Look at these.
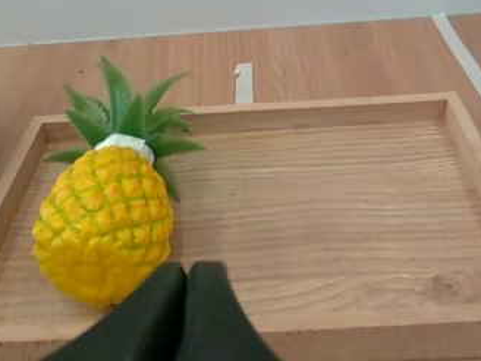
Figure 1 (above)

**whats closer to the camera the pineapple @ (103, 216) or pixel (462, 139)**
the pineapple @ (103, 216)

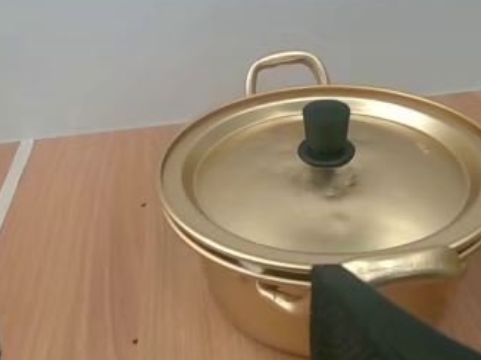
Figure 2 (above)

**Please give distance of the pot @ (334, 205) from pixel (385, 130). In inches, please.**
approximately 3.1 in

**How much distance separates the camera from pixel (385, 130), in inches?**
approximately 12.3 in

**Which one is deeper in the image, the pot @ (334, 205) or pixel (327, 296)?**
the pot @ (334, 205)

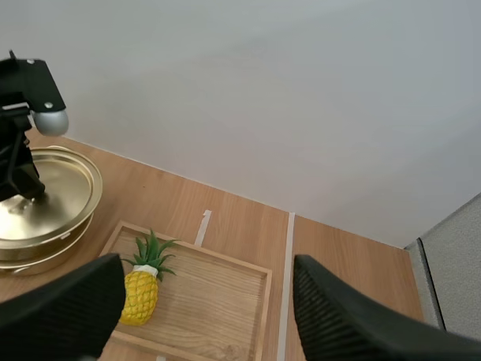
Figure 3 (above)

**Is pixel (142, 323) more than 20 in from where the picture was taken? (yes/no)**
no

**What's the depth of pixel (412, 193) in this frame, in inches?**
approximately 20.7 in

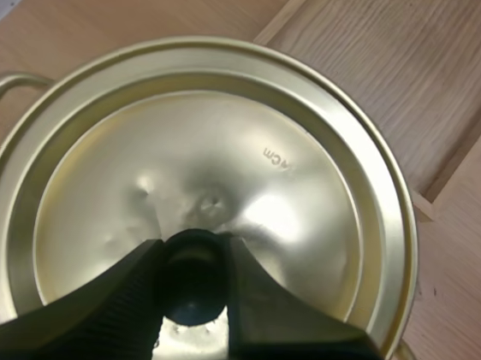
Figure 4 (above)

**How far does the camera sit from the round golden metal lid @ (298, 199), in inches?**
approximately 5.6 in

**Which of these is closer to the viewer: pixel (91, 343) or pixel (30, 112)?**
pixel (91, 343)

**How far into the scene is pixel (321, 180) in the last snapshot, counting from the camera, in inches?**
approximately 5.6 in

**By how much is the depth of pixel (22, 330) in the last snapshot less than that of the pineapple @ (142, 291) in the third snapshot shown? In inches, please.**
12.8 in

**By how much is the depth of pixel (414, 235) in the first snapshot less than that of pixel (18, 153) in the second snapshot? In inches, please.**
7.8 in

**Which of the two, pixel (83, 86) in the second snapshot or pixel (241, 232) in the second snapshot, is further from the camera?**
pixel (83, 86) in the second snapshot

